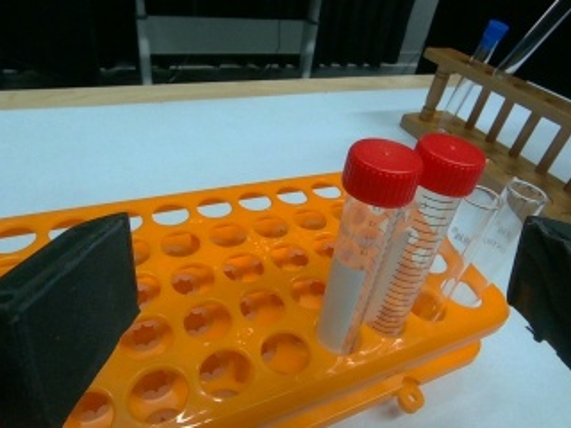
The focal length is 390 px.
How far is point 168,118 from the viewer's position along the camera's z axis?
1.234ft

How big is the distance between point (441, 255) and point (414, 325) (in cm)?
3.1

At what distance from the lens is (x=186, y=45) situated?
64.95 inches

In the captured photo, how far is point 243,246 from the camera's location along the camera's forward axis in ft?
0.59

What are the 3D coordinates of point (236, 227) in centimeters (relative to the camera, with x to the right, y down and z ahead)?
(-2.4, 0.7, 19.2)

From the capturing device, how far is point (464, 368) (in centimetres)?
20.2

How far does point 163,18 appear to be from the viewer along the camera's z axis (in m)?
1.55

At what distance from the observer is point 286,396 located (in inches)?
5.06

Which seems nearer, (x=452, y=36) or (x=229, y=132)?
(x=229, y=132)

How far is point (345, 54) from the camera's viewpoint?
8.193 feet

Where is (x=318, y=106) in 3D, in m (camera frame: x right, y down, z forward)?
(0.038, -0.125, 0.449)

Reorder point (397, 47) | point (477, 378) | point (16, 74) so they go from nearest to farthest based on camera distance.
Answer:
point (477, 378), point (16, 74), point (397, 47)

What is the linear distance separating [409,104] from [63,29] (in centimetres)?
148.8

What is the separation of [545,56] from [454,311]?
3.972 ft

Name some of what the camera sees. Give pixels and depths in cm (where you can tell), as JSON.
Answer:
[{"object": "blue-capped tube", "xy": [486, 43], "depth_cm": 33.8}, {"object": "wooden rack", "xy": [552, 134]}, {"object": "orange tube rack", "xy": [202, 259], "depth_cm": 17.1}]

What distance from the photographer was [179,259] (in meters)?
0.17

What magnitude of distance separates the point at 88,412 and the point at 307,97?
1.338 feet

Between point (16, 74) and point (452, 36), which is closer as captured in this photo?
point (452, 36)
